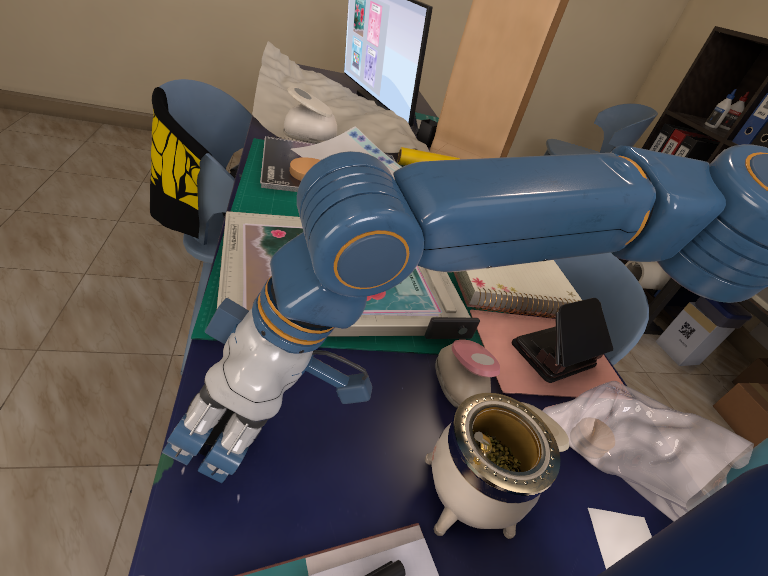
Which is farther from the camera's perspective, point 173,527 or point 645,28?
point 645,28

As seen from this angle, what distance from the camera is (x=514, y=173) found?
0.287 metres

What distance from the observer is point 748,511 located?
165 mm

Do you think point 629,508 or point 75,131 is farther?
point 75,131

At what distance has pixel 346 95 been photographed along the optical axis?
4.005 feet

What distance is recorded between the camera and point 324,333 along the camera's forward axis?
30.5 cm

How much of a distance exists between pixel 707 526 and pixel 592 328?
0.396 metres

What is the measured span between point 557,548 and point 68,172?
246.8cm

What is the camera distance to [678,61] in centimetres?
259.0

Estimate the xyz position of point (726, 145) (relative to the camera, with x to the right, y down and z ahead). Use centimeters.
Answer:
(154.1, -64.1, 193.6)

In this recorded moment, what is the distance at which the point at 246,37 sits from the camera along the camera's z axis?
2355 mm

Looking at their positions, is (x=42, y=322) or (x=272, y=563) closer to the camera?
(x=272, y=563)

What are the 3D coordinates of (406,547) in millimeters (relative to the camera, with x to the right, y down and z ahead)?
(18, 208, 346)

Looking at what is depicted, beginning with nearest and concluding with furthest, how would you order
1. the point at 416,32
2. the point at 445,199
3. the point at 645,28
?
1. the point at 445,199
2. the point at 416,32
3. the point at 645,28

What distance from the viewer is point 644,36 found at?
264.9cm

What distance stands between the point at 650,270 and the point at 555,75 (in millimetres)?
1527

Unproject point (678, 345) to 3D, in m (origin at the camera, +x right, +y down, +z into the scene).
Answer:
(1.312, 0.256, 1.918)

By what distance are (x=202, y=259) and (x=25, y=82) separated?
7.300ft

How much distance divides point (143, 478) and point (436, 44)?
2546 mm

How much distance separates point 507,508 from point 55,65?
3.041m

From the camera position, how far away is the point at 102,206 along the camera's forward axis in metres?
1.896

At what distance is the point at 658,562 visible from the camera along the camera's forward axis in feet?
0.654

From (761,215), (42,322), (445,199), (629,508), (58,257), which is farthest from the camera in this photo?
(58,257)
